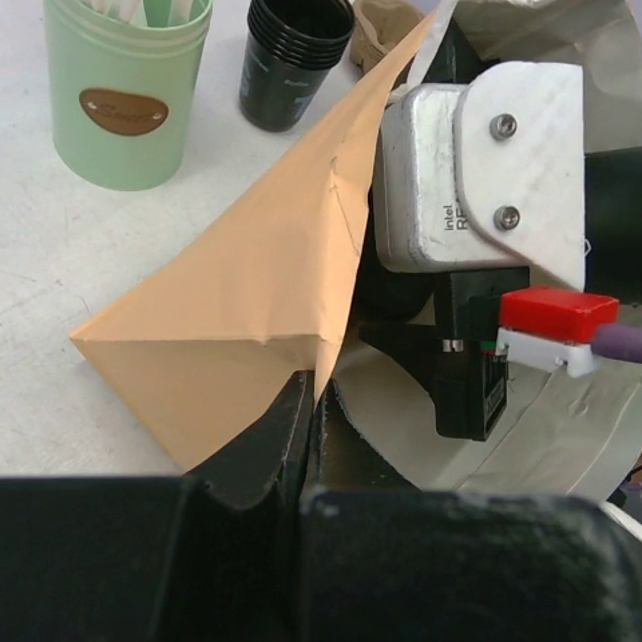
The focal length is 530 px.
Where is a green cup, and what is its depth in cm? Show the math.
Location: (123, 79)
Endpoints: (51, 95), (191, 95)
Apparent size = 191 − 51 = 140 px
Real size ≈ 9.8 cm
Distance from the camera = focal length × real size ÷ apparent size = 530 × 9.8 ÷ 140 = 37.1 cm
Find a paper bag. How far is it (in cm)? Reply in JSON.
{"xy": [206, 361], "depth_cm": 18.0}
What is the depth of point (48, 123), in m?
0.437
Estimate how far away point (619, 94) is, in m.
0.195
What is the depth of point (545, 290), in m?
0.120
